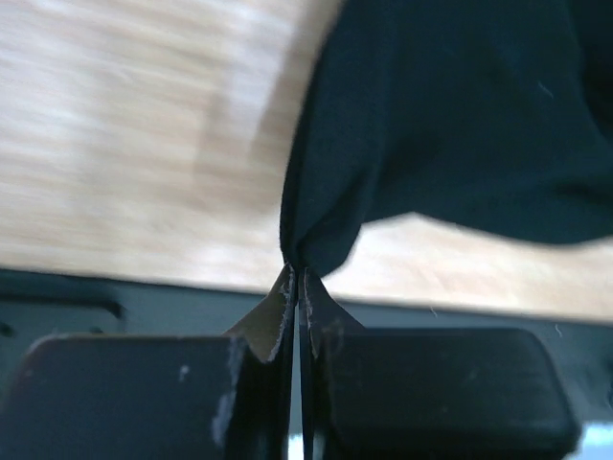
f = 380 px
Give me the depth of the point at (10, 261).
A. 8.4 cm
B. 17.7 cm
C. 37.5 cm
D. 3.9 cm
B
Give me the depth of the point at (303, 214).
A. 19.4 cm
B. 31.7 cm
A
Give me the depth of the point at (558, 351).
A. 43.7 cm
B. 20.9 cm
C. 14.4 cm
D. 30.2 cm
D
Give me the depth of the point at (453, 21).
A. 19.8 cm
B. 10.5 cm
A
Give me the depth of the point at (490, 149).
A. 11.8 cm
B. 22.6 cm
B
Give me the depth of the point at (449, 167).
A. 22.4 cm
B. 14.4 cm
A
